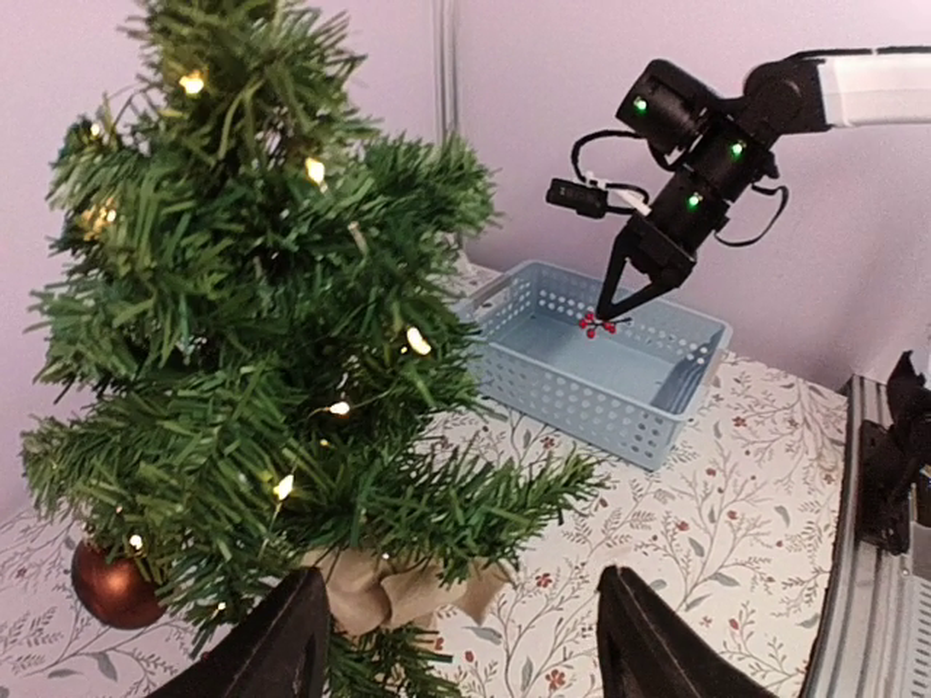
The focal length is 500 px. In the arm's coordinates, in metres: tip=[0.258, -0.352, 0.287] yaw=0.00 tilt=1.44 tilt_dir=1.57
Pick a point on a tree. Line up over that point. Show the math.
Tree: pixel (250, 316)
Going straight down, the gripper lands: below the picture
Gap right in the picture ≈ -0.065 m
Gap up in the picture ≈ 0.074 m
Picture right, in the arm's axes = (cos(yaw), sin(yaw)) = (cos(0.00), sin(0.00)) = (1.000, 0.000)
Picture up, in the arm's axes = (-sin(yaw), cos(yaw)) = (0.000, 1.000)
Move = gap right × picture right + gap up × picture up = -0.065 × (1.000, 0.000) + 0.074 × (0.000, 1.000) = (-0.065, 0.074) m
Target = tip + move = (0.258, -0.352) + (-0.065, 0.074) = (0.193, -0.278) m
Distance to move = √((-0.065)² + 0.074²) = 0.098 m
Lined up before the move (within 0.02 m)? 0.098 ≥ 0.02, so no
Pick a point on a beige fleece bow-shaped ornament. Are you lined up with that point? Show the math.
Beige fleece bow-shaped ornament: pixel (373, 595)
Going straight down, the gripper lands: below the picture
Gap right in the picture ≈ -0.036 m
Gap up in the picture ≈ 0.045 m
Picture right, in the arm's axes = (cos(yaw), sin(yaw)) = (cos(0.00), sin(0.00)) = (1.000, 0.000)
Picture up, in the arm's axes = (-sin(yaw), cos(yaw)) = (0.000, 1.000)
Move = gap right × picture right + gap up × picture up = -0.036 × (1.000, 0.000) + 0.045 × (0.000, 1.000) = (-0.036, 0.045) m
Target = tip + move = (0.258, -0.352) + (-0.036, 0.045) = (0.222, -0.307) m
Distance to move = √((-0.036)² + 0.045²) = 0.058 m
Lined up (within 0.02 m)? 0.058 ≥ 0.02, so no
